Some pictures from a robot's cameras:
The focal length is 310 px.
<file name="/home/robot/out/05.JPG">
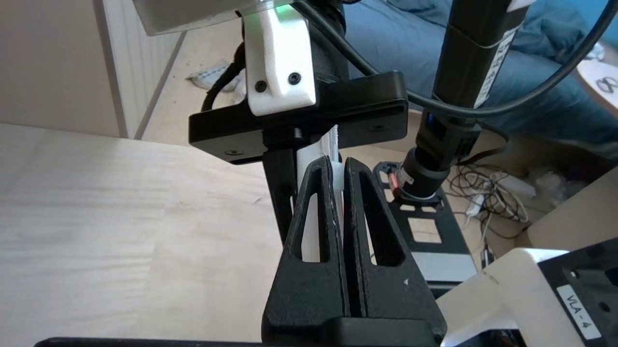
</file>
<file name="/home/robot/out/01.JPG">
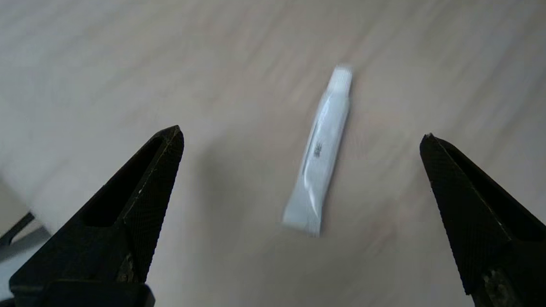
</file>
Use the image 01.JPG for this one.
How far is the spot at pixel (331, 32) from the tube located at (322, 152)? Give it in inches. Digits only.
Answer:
2.5
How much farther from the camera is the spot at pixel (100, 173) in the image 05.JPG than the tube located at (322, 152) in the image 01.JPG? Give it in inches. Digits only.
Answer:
6.7
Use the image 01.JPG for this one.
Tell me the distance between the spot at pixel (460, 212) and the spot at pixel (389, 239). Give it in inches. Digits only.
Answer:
1.9
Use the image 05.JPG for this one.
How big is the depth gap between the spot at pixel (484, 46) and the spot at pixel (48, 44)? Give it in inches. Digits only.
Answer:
2.2
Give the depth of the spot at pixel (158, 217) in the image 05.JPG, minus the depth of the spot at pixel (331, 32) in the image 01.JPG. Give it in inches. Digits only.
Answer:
5.4
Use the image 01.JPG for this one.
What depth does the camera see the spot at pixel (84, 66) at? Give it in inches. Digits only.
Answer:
6.1
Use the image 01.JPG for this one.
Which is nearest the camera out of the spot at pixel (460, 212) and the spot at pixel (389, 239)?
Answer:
spot at pixel (460, 212)
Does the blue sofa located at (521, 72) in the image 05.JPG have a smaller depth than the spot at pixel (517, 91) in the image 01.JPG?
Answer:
No
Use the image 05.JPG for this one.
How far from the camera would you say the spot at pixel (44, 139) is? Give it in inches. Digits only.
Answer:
12.2
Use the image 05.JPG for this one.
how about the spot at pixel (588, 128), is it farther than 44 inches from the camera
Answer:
Yes
